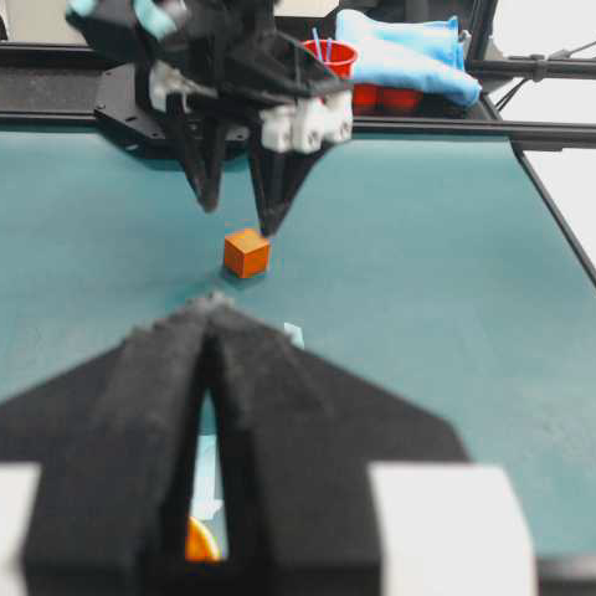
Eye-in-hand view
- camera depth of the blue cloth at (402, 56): 0.76 m
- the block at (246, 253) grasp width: 0.03 m
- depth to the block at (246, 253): 0.54 m
